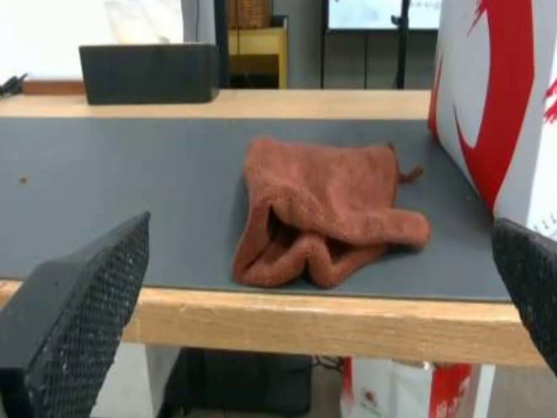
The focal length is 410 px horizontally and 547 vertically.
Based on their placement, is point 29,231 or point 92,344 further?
point 29,231

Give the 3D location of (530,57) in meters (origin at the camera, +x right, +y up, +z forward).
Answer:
(0.157, 0.070, 0.253)

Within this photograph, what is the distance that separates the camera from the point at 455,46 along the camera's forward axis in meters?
0.367

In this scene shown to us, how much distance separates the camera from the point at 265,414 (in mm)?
1250

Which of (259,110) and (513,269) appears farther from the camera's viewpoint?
(259,110)

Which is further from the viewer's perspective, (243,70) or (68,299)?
(243,70)

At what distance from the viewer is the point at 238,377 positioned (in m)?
1.264

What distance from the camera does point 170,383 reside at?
50.00 inches

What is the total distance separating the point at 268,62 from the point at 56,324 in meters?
2.424

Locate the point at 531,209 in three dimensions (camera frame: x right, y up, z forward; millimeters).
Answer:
(156, 0, 251)

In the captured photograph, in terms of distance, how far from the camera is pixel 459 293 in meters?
0.230

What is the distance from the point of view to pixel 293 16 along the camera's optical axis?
8.722 ft

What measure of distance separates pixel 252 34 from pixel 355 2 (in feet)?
2.007

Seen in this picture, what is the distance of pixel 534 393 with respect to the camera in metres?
1.279

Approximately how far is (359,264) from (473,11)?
19.8cm

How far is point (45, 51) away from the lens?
904mm

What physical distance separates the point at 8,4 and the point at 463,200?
0.978 m

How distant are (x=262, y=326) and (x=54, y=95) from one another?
2.707ft

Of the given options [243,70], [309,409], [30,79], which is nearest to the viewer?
[30,79]

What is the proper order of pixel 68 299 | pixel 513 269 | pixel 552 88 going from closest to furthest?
pixel 68 299 → pixel 513 269 → pixel 552 88

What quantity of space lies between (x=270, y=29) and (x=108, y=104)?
5.878 feet

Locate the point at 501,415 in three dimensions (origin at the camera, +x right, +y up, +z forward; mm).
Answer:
(673, -469, 1224)

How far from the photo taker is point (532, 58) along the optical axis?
25.0 centimetres
